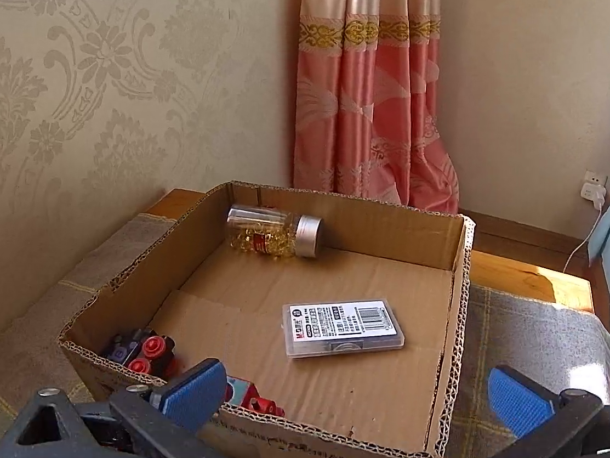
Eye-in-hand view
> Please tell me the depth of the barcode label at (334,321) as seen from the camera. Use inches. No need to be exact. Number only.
12
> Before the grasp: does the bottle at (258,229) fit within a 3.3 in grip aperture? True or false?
true
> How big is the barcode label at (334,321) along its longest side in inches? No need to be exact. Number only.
3
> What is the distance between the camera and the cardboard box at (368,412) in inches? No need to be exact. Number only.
10
